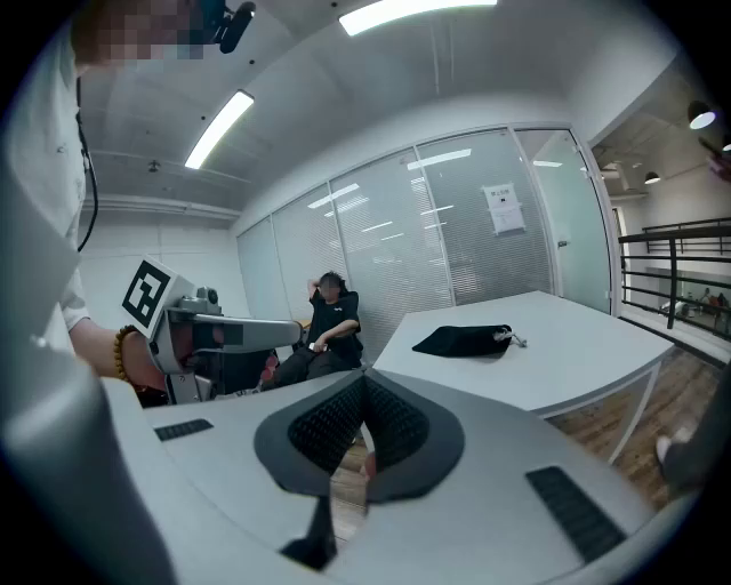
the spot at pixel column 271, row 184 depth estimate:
7.6 feet
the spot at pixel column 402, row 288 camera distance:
5.8 feet
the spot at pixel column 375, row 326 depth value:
6.3 feet
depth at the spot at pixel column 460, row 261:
4.9 feet
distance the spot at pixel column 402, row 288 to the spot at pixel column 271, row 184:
8.4 feet
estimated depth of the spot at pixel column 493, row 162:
4.1 feet
